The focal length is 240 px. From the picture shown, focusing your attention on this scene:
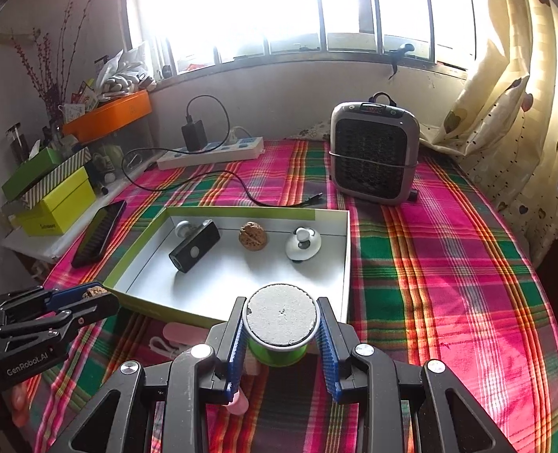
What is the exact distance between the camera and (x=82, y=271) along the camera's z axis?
278 millimetres

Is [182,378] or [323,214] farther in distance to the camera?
[323,214]

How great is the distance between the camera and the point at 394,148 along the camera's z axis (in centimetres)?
25.7

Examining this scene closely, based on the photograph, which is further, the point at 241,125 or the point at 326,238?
the point at 241,125

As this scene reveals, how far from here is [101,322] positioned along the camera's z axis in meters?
0.21

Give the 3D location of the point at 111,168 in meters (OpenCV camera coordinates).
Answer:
(-0.463, -0.170, 0.546)

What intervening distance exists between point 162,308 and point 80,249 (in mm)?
273

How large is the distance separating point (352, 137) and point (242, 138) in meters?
0.34

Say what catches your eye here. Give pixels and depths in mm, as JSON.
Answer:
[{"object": "flat grey lid", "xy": [281, 324], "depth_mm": 96}]

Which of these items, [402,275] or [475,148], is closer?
[402,275]

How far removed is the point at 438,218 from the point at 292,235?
0.676 feet

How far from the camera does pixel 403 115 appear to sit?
0.24m

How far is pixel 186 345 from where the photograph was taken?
0.17 meters

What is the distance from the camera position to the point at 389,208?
30.5 centimetres

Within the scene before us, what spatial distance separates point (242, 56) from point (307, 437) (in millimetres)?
713

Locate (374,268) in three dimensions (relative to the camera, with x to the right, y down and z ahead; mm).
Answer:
(98, 42, 232)

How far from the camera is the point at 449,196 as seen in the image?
1.062 ft

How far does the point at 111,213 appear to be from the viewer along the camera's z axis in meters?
0.38
